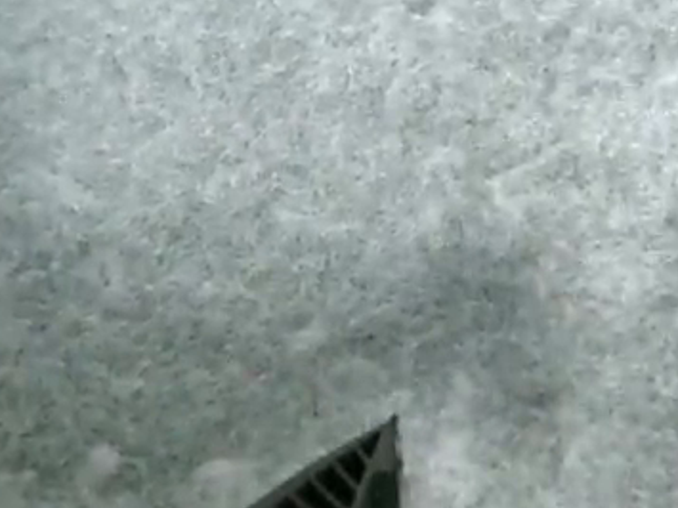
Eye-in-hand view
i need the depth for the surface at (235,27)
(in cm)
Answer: Approximately 19.8 cm.
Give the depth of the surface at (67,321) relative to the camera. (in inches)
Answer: Approximately 6.9 in.
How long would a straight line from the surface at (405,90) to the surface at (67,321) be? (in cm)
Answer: Approximately 8.5 cm.
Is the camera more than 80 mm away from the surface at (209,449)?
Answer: Yes.
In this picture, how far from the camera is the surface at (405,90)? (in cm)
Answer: Approximately 19.2 cm.
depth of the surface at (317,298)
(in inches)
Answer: Approximately 6.9 in.
